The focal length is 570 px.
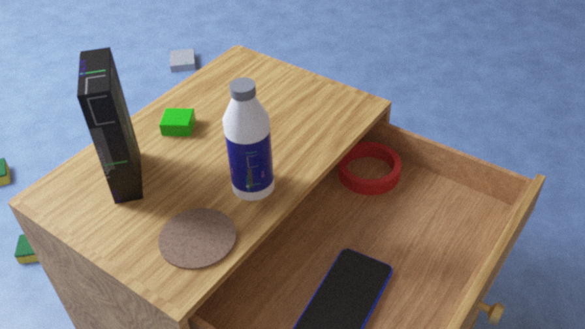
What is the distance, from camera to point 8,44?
189.9cm

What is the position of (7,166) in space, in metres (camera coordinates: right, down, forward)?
(-0.713, 0.006, 1.424)

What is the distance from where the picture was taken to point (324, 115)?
0.87 m

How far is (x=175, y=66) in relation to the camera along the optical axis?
1.72m

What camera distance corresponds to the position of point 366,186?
84.0 cm

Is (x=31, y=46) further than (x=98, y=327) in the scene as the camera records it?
Yes

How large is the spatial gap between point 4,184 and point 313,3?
119.2 cm

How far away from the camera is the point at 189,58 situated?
5.738ft

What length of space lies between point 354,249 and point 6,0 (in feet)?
6.34

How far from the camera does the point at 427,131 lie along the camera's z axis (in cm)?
149.6

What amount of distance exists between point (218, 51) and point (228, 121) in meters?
1.21

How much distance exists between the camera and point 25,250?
1.21 m

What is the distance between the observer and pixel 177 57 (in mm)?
1754

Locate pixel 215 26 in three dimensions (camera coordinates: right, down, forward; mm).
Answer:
(-262, -471, 1941)

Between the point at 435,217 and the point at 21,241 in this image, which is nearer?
the point at 435,217

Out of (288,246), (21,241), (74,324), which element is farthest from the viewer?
(21,241)

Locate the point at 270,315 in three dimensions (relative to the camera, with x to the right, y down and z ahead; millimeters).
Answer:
(-27, 188, 706)

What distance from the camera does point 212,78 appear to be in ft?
3.12

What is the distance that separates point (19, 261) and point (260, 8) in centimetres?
121.2

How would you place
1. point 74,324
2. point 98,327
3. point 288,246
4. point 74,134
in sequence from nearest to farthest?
point 288,246 → point 98,327 → point 74,324 → point 74,134

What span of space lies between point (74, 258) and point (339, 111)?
429 mm

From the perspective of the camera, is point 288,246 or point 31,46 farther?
point 31,46

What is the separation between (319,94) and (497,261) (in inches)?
15.07
